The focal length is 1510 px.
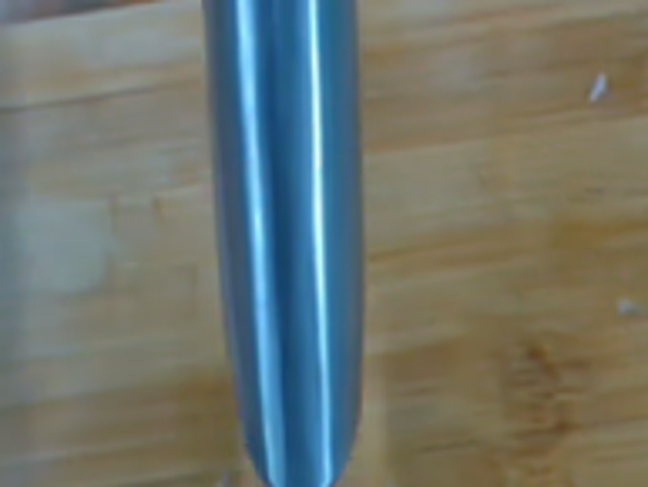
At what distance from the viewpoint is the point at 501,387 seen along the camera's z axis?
305mm

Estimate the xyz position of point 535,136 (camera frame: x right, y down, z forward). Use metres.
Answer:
(0.043, -0.022, 0.306)

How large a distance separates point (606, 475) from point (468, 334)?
3.9 centimetres

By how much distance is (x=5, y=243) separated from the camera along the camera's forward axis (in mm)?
312

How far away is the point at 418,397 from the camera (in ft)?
1.00

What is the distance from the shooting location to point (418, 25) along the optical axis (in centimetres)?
30.8

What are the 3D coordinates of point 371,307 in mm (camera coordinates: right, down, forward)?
(10, 13, 307)

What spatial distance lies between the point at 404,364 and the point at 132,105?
77 mm

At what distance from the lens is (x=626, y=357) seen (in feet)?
0.99

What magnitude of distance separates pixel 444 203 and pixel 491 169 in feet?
0.04

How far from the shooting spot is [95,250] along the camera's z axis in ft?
1.02

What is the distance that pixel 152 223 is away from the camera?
0.31 m

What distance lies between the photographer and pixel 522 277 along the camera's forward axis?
0.30 m

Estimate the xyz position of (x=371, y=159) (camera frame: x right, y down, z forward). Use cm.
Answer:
(1.0, -1.7, 30.8)

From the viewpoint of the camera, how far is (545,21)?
1.004ft
